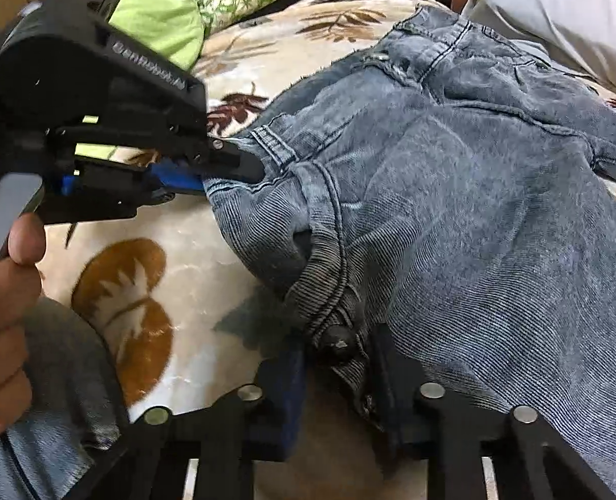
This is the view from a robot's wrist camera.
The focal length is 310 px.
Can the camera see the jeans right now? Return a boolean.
true

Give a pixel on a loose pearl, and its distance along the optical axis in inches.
I can't see the loose pearl here.

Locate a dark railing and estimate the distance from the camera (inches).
This photo doesn't show any dark railing.

